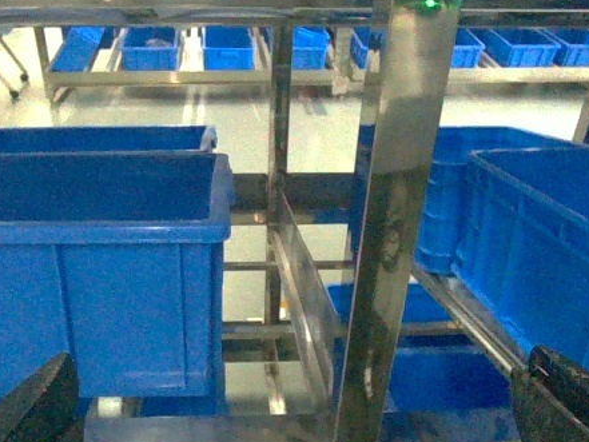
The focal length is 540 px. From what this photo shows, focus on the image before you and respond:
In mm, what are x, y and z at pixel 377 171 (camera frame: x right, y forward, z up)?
(49, 326, 29)

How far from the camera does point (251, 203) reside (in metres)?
1.128

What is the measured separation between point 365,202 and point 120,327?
246 millimetres

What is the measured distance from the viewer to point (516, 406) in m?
0.109

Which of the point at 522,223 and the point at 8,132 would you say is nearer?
the point at 522,223

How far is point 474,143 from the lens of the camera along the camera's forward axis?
1140mm

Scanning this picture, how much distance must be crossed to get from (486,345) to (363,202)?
391mm

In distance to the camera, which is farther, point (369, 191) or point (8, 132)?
point (8, 132)

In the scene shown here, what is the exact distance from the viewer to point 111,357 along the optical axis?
462mm

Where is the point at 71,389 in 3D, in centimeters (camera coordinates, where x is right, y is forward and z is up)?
(-4.1, 9.7, -3.1)

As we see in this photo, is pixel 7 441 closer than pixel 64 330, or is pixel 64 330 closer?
pixel 7 441

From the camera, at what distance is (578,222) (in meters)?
0.481

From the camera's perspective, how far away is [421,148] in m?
0.322

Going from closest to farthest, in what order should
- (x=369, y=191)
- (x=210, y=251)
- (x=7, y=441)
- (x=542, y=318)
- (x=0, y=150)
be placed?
(x=7, y=441) → (x=369, y=191) → (x=210, y=251) → (x=542, y=318) → (x=0, y=150)

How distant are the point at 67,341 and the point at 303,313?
360 mm

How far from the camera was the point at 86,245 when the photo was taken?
0.424m

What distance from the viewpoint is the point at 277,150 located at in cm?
107.6

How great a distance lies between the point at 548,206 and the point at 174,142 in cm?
67.9

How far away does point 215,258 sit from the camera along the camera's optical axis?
1.491ft

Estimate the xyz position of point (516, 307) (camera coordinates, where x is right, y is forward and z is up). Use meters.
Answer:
(0.240, 0.601, -0.095)

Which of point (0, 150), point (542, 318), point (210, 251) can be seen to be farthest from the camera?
point (0, 150)

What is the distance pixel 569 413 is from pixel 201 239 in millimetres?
358

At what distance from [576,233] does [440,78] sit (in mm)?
268
